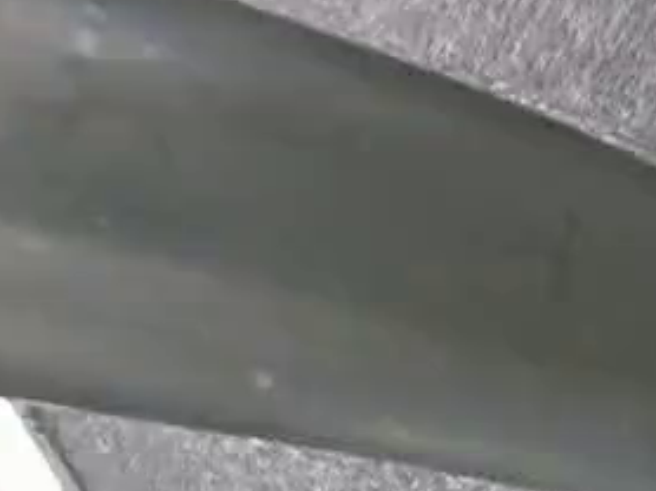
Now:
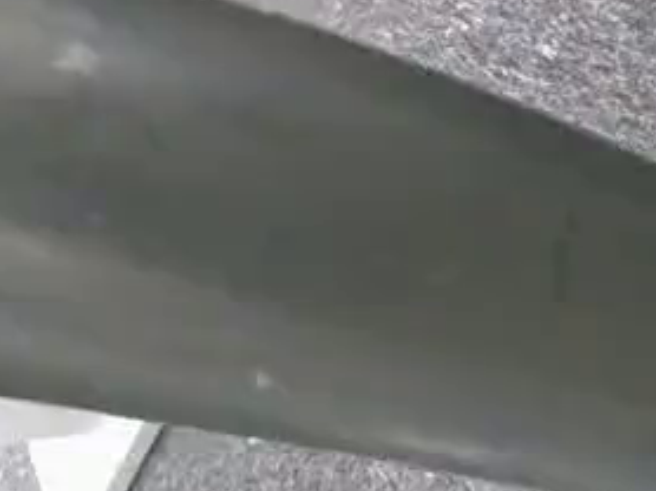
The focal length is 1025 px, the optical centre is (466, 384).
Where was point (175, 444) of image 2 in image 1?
out of view
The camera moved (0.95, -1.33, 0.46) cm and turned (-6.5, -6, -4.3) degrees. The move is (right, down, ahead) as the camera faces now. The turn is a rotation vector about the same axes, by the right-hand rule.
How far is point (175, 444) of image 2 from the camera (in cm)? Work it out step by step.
Match in image 1: out of view, so can't triangulate
Depth ≈ 118.9 cm
